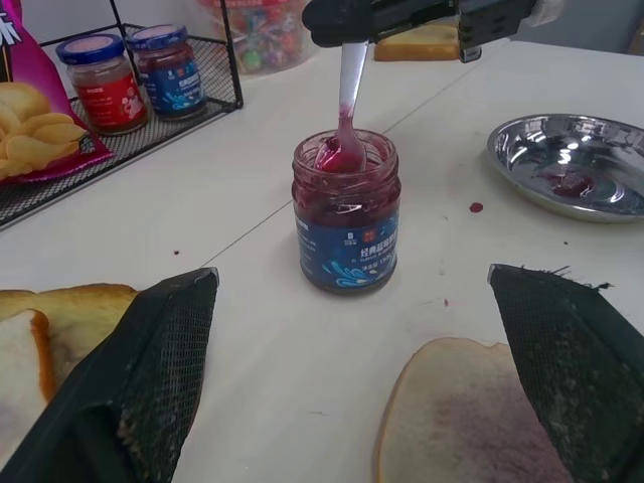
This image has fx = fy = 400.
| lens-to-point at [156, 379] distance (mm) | 66 |
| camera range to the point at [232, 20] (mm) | 487 |
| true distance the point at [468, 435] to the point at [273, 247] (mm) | 165 |
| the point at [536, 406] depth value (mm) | 82 |
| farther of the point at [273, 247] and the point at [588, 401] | point at [273, 247] |
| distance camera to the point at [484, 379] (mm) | 177 |
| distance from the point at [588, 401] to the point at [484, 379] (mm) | 120 |
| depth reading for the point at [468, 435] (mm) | 160 |
